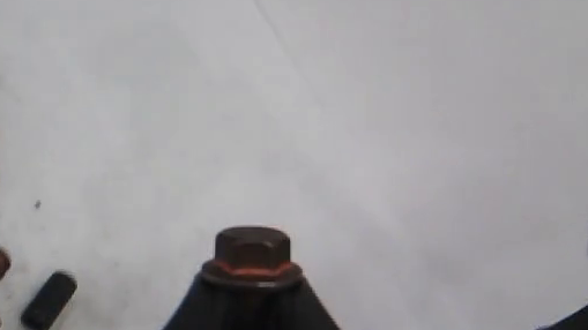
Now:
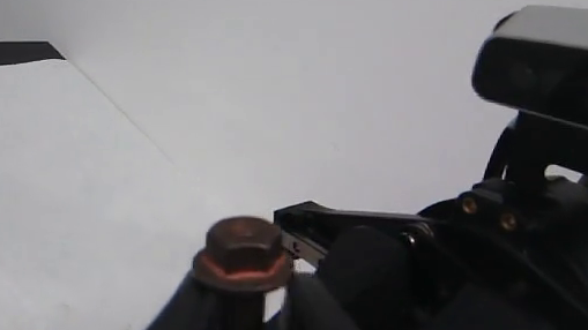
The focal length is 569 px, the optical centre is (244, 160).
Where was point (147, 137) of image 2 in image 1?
[304, 76]
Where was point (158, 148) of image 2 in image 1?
[313, 90]
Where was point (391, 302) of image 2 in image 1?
moved
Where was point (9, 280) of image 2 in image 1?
[154, 194]
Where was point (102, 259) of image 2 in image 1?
[242, 193]
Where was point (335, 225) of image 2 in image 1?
moved
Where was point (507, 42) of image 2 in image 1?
moved
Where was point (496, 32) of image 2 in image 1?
moved
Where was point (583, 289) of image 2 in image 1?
moved
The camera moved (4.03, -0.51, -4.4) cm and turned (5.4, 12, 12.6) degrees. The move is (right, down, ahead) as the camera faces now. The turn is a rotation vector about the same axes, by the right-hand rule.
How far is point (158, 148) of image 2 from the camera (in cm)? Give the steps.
In image 1: (313, 90)
Lens distortion: small
With the camera's turn undone = (313, 90) rotated by (-5.4, -12, -12.6) degrees = (183, 144)
Parallax in x = 183 - 158 = 25 px
Pixels from centre = 183 - 244 = -61 px
Depth = (focal length * move right - pixels from centre * move ahead) / parallax = (569 * 4.03 - (-61) * (-4.4)) / 25 = (2293.07 - 268.4) / 25 = 2024.67 / 25 = 81.0 cm
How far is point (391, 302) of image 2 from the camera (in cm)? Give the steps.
In image 1: it moved, so can't triangulate
Depth by eye ~ 16.0 cm
